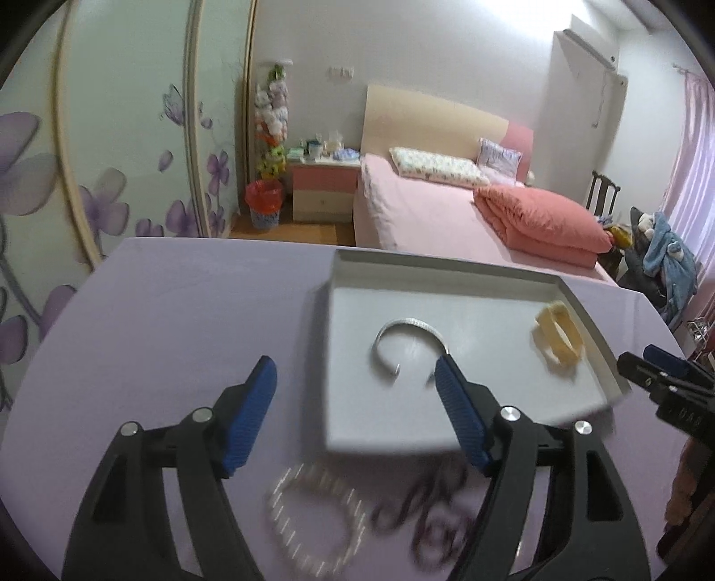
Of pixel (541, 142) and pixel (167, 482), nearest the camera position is pixel (167, 482).
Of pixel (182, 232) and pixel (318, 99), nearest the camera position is pixel (182, 232).
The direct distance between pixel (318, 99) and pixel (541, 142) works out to 1.98 metres.
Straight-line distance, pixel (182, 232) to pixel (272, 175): 0.89 metres.
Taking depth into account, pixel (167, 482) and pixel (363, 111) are 2.17 metres apart.
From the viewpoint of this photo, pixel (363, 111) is 1.71 metres away.
